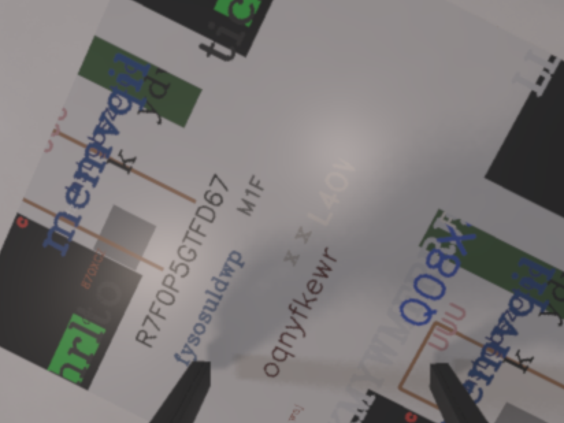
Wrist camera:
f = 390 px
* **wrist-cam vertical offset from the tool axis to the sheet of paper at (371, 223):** up by 2.4 in
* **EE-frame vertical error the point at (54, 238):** up by 2.1 in
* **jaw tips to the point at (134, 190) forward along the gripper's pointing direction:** 0.2 in
